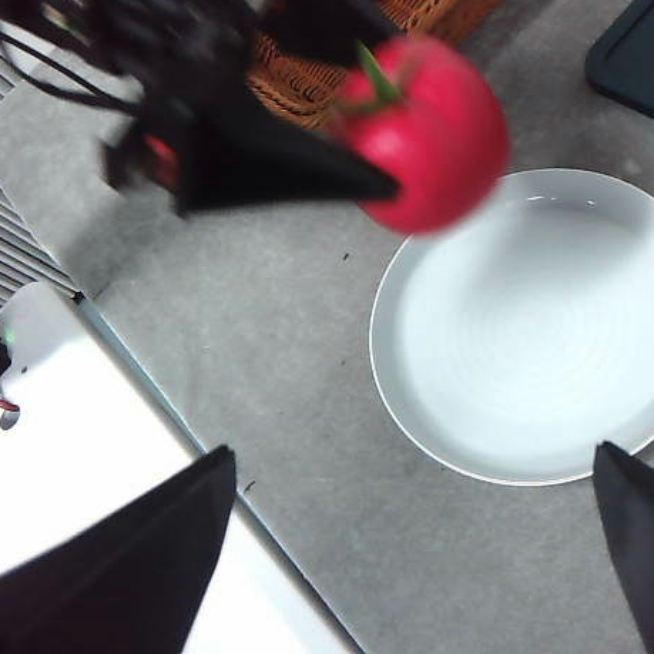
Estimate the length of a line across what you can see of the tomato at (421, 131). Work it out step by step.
Physical span ≈ 5.4 cm
Edges: (362, 155), (497, 101)
Apparent span = √((497 − 362)² + (155 − 101)²) = 145 px
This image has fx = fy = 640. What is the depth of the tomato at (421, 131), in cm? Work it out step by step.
Depth = focal length × physical span / apparent span = 640 × 5.4 / 145 = 23.8 cm
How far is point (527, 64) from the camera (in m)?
0.443
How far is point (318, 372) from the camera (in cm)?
40.2
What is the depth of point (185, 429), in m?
0.428
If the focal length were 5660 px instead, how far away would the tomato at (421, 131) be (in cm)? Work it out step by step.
Depth = focal length × physical span / apparent span = 5660 × 5.4 / 145 = 210.8 cm
